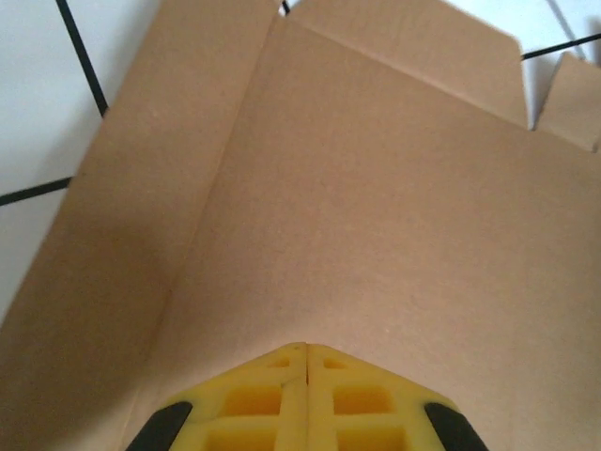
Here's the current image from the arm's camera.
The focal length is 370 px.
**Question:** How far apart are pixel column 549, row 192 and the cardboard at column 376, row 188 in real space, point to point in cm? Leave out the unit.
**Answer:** 11

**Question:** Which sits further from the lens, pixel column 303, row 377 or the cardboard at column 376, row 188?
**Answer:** cardboard at column 376, row 188

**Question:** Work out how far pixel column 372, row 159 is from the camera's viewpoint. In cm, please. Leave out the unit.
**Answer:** 18

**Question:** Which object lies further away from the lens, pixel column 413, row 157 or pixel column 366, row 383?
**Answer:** pixel column 413, row 157

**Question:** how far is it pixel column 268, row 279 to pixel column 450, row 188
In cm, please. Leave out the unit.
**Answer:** 11

